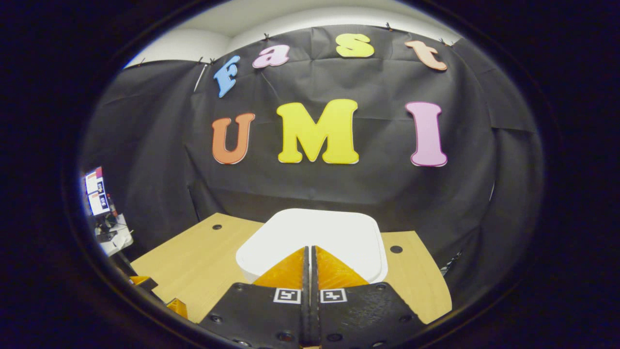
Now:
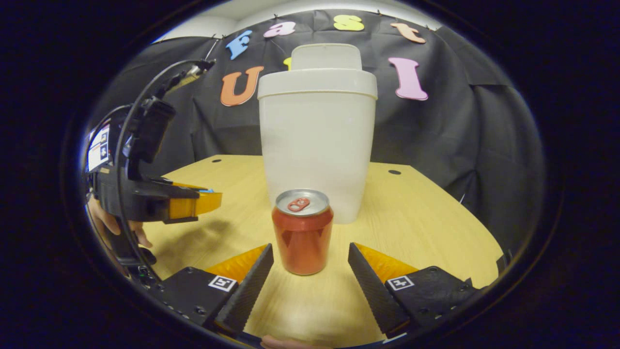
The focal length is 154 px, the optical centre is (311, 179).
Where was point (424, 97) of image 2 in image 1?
[443, 161]
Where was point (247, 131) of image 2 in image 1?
[245, 197]
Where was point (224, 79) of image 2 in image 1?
[213, 126]
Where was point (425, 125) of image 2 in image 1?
[438, 191]
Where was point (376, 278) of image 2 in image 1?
on the gripper
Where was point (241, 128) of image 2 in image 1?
[238, 193]
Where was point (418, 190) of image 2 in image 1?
[413, 278]
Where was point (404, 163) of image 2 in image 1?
[408, 229]
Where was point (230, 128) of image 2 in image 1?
[227, 188]
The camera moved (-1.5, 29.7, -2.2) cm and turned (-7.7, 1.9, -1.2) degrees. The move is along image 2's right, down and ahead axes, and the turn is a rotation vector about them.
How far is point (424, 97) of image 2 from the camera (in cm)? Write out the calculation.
Same point in image 1: (443, 161)
Lens distortion: too large to triangulate
Estimated depth ≈ 46.5 cm
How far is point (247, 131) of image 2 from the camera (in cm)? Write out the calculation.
Same point in image 1: (245, 197)
Lens distortion: too large to triangulate
Estimated depth ≈ 78.2 cm
